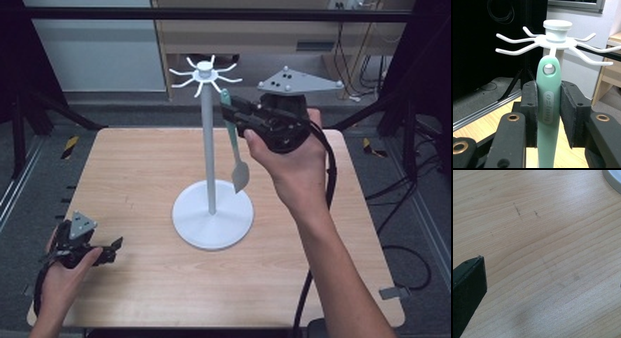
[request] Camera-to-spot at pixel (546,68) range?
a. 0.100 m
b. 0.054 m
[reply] a. 0.100 m
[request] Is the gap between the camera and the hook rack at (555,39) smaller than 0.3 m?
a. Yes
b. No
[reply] a. Yes
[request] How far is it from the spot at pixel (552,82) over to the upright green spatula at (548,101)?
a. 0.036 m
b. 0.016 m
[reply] b. 0.016 m
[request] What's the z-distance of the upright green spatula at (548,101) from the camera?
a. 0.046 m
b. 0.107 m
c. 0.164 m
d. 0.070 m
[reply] b. 0.107 m
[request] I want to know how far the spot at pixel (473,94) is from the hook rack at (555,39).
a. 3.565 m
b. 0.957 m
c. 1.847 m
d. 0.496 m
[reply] c. 1.847 m
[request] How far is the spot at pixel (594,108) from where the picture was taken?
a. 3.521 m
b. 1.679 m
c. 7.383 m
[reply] b. 1.679 m
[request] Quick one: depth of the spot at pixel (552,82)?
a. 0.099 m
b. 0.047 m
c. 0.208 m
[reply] a. 0.099 m
